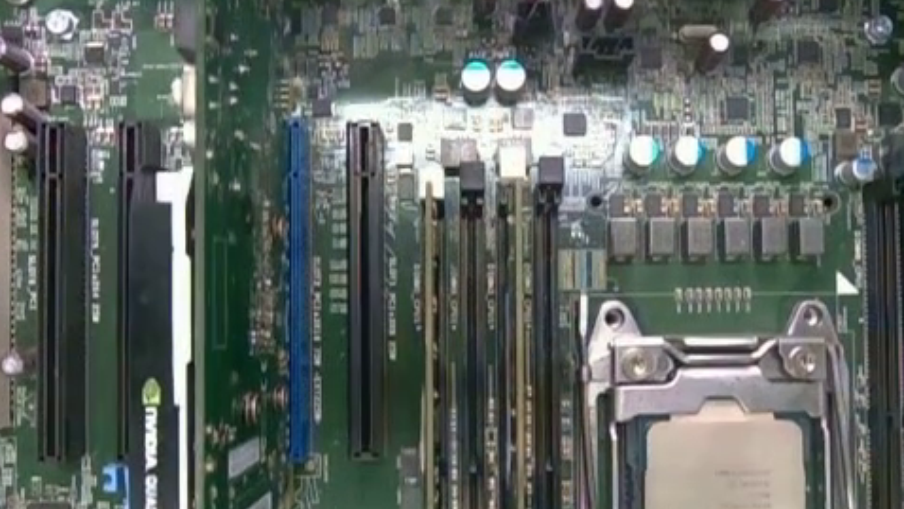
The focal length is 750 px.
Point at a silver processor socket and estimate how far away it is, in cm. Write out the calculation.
Position in the image: (721, 489)
Endpoints: (611, 496), (852, 471)
Size in the image = √((852 − 611)² + (496 − 471)²) = 242 px
Actual size ≈ 6.7 cm
Distance = focal length × actual size / size in the image = 750 × 6.7 / 242 = 20.8 cm
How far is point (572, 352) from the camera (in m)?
0.207
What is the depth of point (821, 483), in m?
0.203
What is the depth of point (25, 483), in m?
0.201
